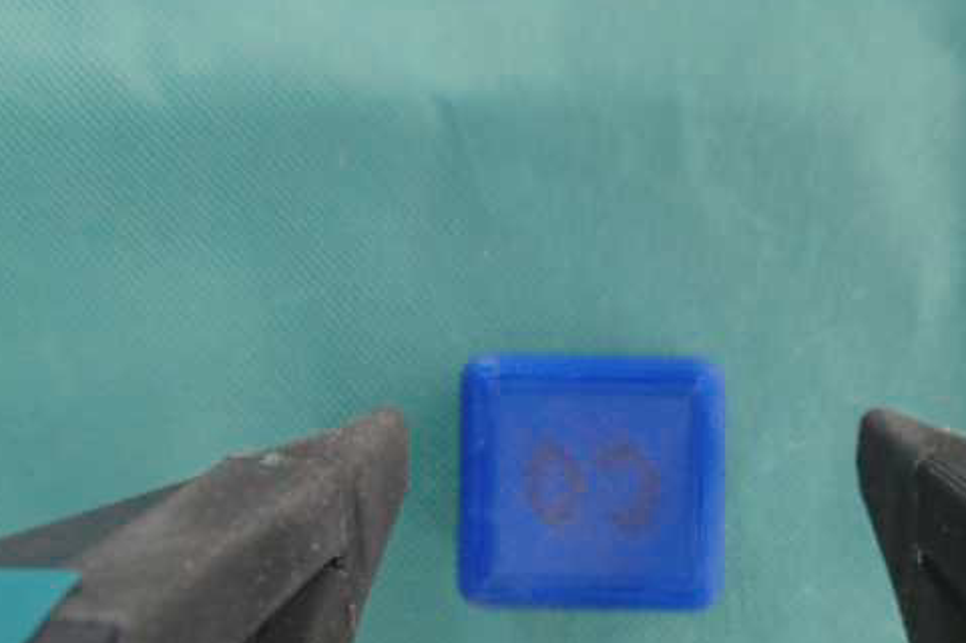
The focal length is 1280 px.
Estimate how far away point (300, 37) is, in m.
0.227
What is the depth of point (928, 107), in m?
0.228
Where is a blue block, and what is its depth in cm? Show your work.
Pixel: (591, 457)
Edge pixels: (463, 480), (722, 483)
Size in the image = √((722 - 463)² + (483 - 480)²) = 259 px
Physical size ≈ 3.7 cm
Distance = focal length · physical size / size in the image = 1280 · 3.7 / 259 = 18.3 cm
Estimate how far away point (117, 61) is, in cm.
22.6
